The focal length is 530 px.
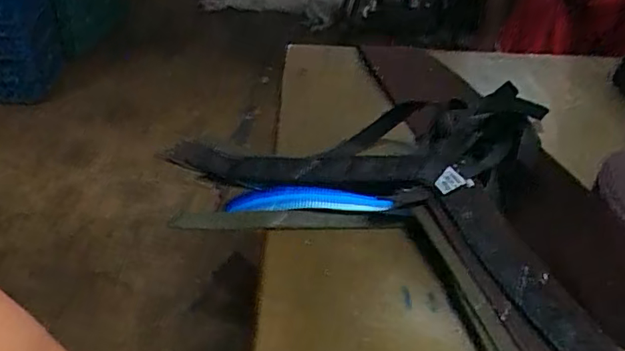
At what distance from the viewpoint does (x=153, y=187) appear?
5.294ft

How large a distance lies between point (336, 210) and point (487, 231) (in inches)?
4.61

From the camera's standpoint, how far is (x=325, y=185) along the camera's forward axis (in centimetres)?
44.0

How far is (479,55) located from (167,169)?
1160mm

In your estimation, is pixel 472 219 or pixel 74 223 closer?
pixel 472 219

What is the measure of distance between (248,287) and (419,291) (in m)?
0.85

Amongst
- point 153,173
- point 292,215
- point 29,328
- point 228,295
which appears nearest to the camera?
point 29,328

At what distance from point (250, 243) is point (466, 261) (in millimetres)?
907

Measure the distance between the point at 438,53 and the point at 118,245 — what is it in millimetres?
1110

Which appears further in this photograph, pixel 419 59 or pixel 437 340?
pixel 419 59

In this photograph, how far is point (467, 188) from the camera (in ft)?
1.33

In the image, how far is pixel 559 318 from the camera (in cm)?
32.9

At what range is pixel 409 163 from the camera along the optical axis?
16.67 inches

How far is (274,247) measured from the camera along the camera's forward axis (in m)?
0.41

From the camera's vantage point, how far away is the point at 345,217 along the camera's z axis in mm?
423

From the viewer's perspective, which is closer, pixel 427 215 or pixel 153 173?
pixel 427 215

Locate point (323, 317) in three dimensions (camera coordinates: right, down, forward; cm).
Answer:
(0.7, 9.5, 35.3)

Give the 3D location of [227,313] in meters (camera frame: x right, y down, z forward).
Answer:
(-0.189, 0.308, 1.172)

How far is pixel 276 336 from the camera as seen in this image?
342 millimetres

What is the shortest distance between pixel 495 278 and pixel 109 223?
1.32 metres

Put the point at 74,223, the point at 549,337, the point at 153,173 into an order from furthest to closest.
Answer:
the point at 153,173 > the point at 74,223 > the point at 549,337

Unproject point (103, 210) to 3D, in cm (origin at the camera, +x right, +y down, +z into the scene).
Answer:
(-59.4, 10.0, 150.0)

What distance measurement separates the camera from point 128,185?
166.0 cm
